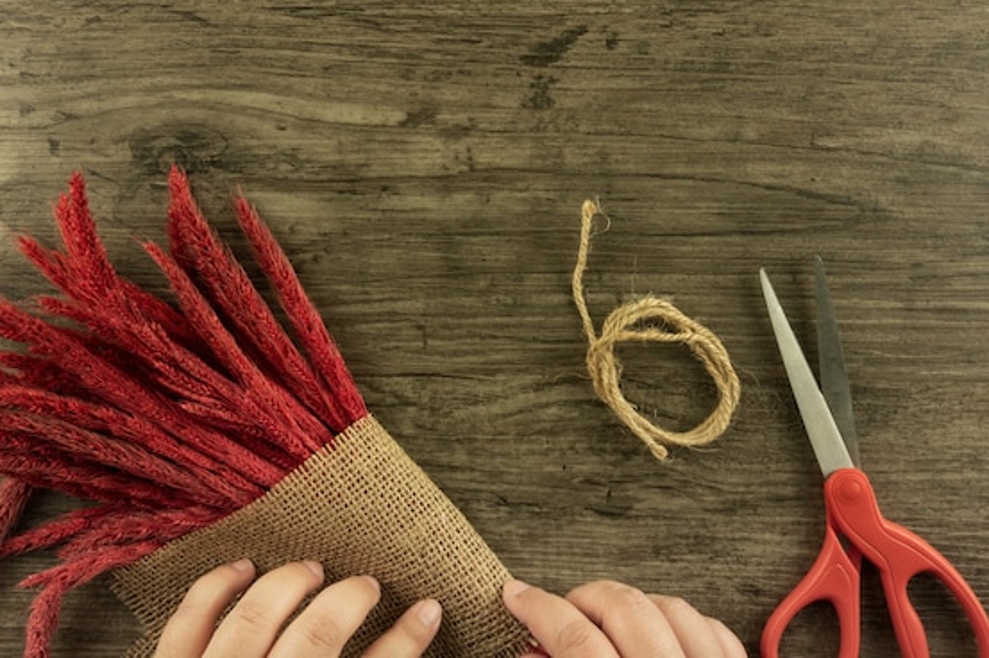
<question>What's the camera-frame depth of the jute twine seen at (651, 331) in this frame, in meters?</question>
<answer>~0.45 m</answer>
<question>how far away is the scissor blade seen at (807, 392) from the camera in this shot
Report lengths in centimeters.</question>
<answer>~45 cm</answer>
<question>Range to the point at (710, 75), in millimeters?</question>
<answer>~465 mm</answer>
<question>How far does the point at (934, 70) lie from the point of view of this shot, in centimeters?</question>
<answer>~46 cm</answer>
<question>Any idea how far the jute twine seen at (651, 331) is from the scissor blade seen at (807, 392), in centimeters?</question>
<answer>~6 cm</answer>
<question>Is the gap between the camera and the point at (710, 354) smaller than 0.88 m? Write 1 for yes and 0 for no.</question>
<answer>1</answer>
